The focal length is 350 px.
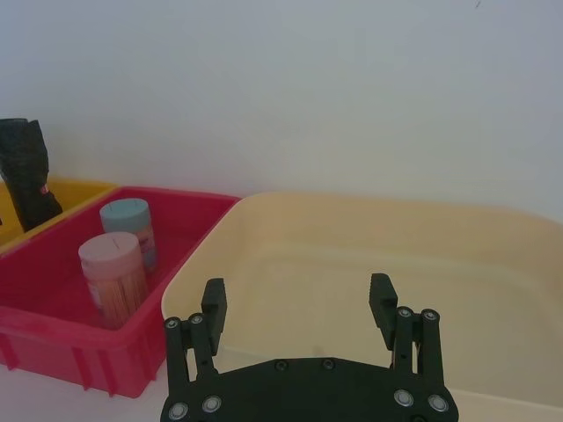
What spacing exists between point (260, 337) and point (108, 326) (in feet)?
0.46

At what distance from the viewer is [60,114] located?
46.1 centimetres

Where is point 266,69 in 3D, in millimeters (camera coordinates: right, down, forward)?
(-18, -156, 381)

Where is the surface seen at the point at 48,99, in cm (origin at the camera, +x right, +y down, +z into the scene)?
(-31.1, -14.8, 45.4)

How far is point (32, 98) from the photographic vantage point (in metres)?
0.46

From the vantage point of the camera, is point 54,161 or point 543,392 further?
point 54,161

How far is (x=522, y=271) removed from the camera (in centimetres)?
38.3

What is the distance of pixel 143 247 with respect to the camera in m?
0.37

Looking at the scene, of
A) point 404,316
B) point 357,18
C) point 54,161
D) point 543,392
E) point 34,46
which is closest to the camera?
point 404,316

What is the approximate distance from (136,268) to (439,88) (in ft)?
1.11

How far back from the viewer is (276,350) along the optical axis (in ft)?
1.02

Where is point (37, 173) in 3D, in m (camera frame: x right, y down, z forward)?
(-0.291, -0.045, 0.405)

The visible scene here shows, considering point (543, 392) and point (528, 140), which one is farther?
point (528, 140)

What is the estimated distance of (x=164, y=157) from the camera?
457mm

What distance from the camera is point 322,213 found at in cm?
41.9

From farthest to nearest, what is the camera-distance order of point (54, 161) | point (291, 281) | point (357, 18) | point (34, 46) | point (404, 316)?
point (54, 161), point (34, 46), point (291, 281), point (357, 18), point (404, 316)

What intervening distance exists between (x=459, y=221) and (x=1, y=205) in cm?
57.2

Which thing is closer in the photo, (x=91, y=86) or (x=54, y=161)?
(x=91, y=86)

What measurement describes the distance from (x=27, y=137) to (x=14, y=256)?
0.488 ft

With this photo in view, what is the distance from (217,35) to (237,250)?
0.781 feet

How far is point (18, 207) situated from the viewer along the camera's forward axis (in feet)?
1.36

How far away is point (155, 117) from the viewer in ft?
1.43

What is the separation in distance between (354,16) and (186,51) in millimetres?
189
